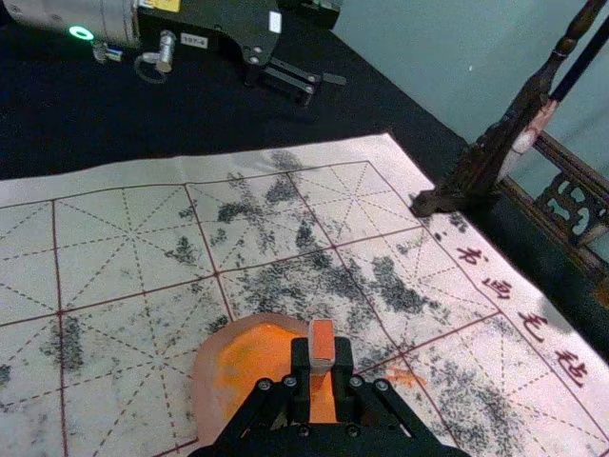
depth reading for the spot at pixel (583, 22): 249 millimetres
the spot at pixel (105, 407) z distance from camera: 199 millimetres
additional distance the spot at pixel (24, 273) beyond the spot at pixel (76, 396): 42 millimetres
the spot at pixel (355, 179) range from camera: 380 millimetres
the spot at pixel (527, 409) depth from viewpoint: 240 millimetres
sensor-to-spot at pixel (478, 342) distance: 269 millimetres
